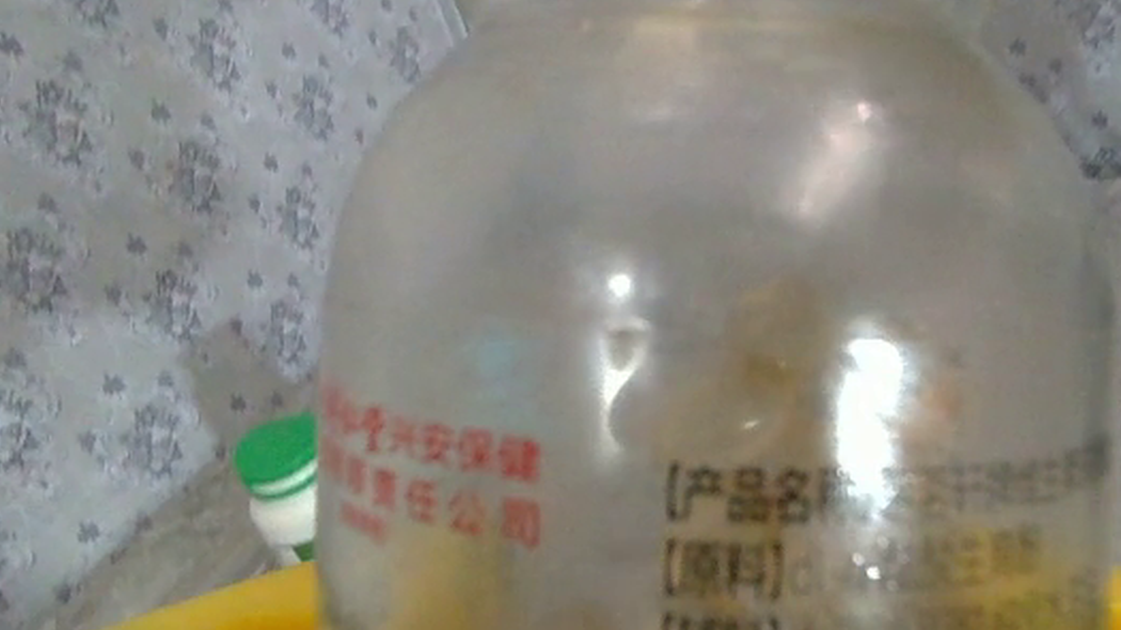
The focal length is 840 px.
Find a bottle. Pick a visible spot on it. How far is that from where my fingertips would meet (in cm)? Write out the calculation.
Where the fingertips would meet: at (699, 570), depth: about 9.3 cm
Bottle: at (276, 455), depth: about 35.5 cm
Ahead = object depth - fingertip depth = 35.5 - 9.3 = 26.2 cm
Right of the fingertips: about -17.7 cm
Down from the fingertips: about 5.1 cm
Distance = sqrt(ahead^2 + right^2 + down^2) = sqrt(26.2^2 + (-17.7)^2 + 5.1^2) = 32.0 cm
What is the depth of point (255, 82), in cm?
60.3
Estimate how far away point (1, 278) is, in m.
0.456
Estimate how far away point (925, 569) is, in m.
0.047
